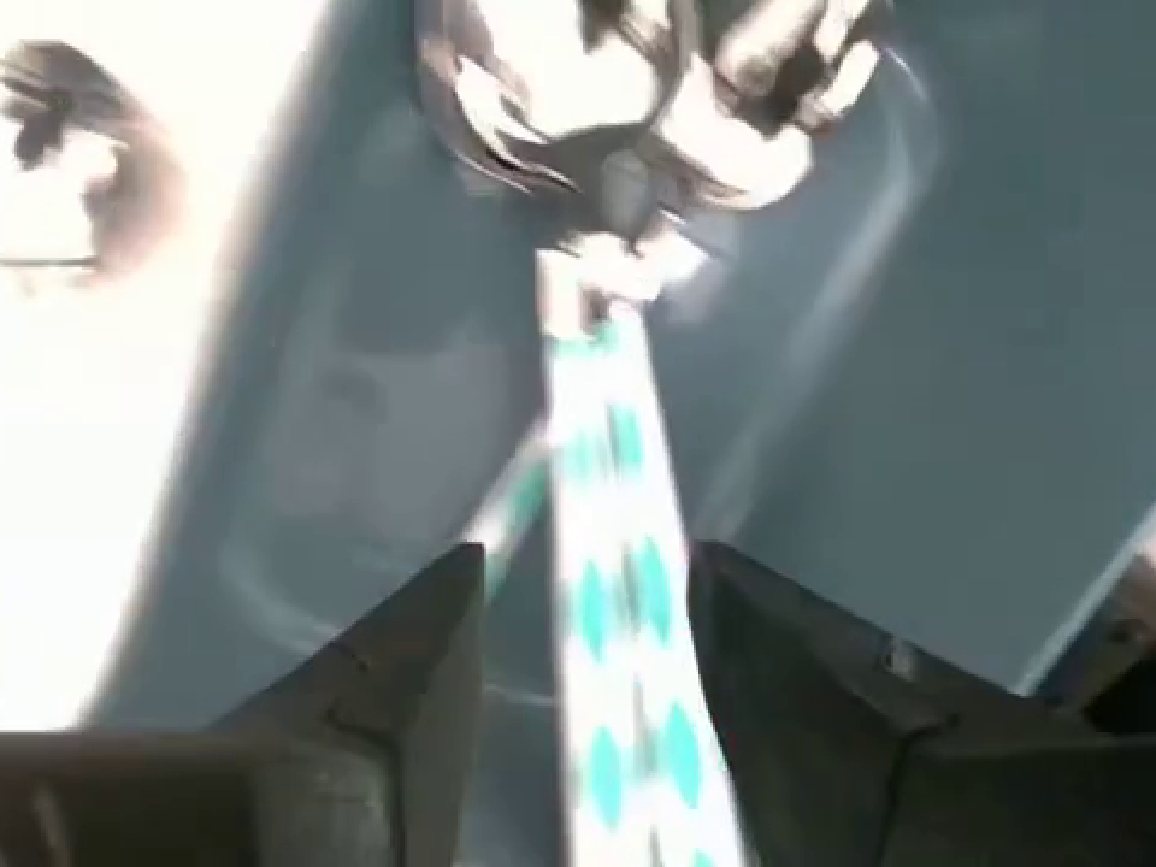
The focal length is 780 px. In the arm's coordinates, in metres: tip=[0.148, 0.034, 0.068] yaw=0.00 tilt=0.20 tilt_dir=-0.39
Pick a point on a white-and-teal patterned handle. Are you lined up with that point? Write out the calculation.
White-and-teal patterned handle: at (608, 482)
Where the gripper would land: (492, 377)
Offset right in the image ≈ 0.016 m
Offset up in the image ≈ -0.009 m
Image right, in the arm's axes = (cos(yaw), sin(yaw)) = (cos(0.00), sin(0.00)) = (1.000, 0.000)
Image up, in the arm's axes = (-sin(yaw), cos(yaw)) = (0.000, 1.000)
Move = offset right × image right + offset up × image up = 0.016 × (1.000, 0.000) + (-0.009) × (0.000, 1.000) = (0.016, -0.009) m
Goal = tip + move = (0.148, 0.034) + (0.016, -0.009) = (0.164, 0.025) m
Distance to move = √(0.016² + (-0.009)²) = 0.018 m
Lined up (within 0.02 m)? 0.018 < 0.02, so yes
